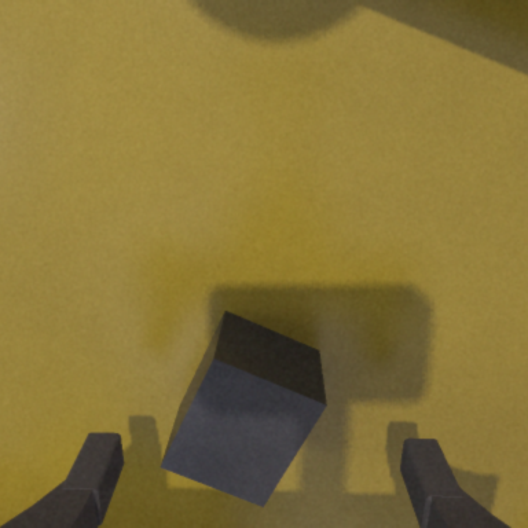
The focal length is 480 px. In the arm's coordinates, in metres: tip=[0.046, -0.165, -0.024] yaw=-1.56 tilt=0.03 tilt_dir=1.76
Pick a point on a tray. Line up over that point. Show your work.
Tray: pixel (267, 211)
Going straight down, the gripper lands at: (261, 450)
Gap right in the picture ≈ 0.000 m
Gap up in the picture ≈ 0.062 m
Picture right, in the arm's axes = (cos(yaw), sin(yaw)) = (cos(-1.56), sin(-1.56)) = (0.011, -1.000)
Picture up, in the arm's axes = (-sin(yaw), cos(yaw)) = (1.000, 0.011)
Move = gap right × picture right + gap up × picture up = 0.000 × (0.011, -1.000) + 0.062 × (1.000, 0.011) = (0.062, 0.001) m
Target = tip + move = (0.046, -0.165) + (0.062, 0.001) = (0.108, -0.164) m
Length of the move = √(0.062² + 0.001²) = 0.062 m
Lined up before the move (within 0.02 m)? 0.062 ≥ 0.02, so no
